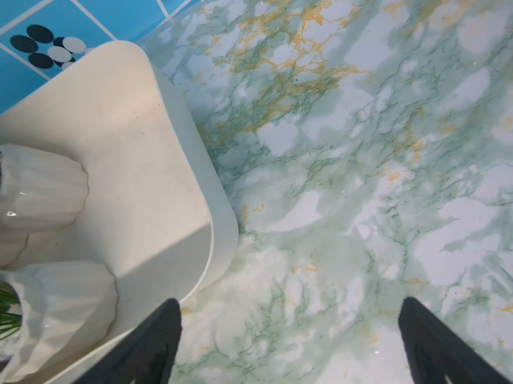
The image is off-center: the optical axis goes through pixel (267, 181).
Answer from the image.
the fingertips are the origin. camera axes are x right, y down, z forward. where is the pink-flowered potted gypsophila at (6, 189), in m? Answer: -0.270, -0.040, 0.135
